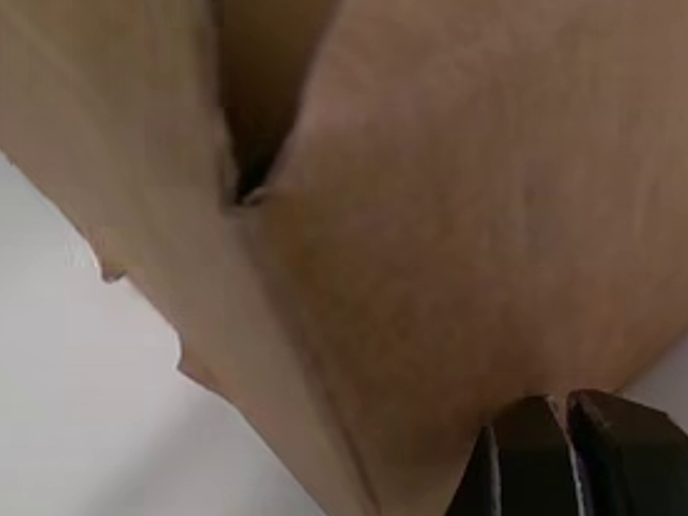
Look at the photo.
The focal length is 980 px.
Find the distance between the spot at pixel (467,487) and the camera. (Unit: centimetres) Roughly 6.8 centimetres
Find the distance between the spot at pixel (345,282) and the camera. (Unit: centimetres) Roughly 6.6 centimetres
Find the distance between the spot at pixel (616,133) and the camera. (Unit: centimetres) Roughly 7.7 centimetres
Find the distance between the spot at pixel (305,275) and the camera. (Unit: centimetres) Roughly 6.3 centimetres
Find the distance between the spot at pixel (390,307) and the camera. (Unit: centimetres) Roughly 7.0 centimetres
